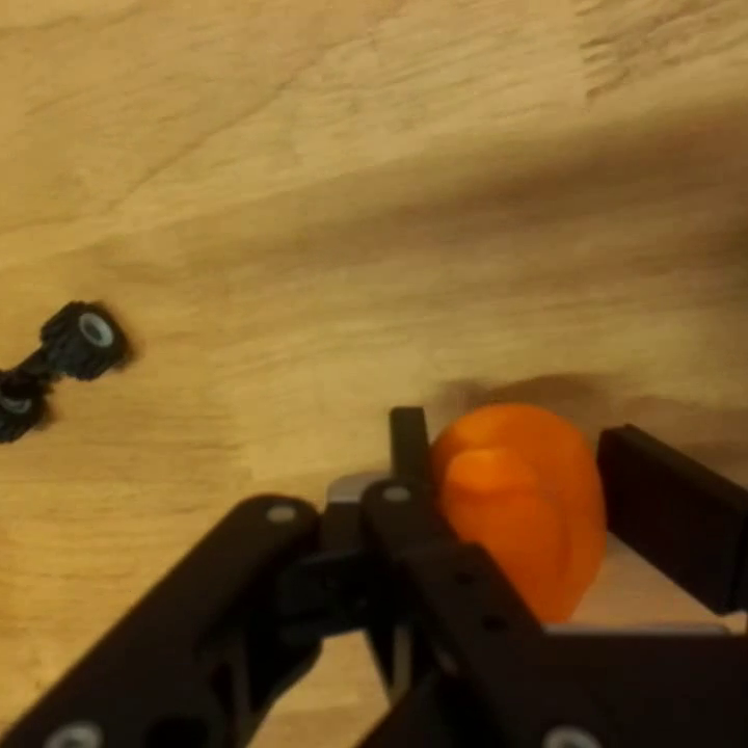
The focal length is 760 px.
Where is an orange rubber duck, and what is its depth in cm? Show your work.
Location: (514, 458)
Endpoints: (458, 420), (599, 566)
Apparent size = sqrt((599 - 458)**2 + (566 - 420)**2) = 203 px
Real size ~ 4.0 cm
Distance = focal length * real size / apparent size = 760 * 4.0 / 203 = 15.0 cm
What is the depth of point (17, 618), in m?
0.264
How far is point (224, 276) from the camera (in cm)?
20.8
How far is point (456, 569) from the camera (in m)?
0.098
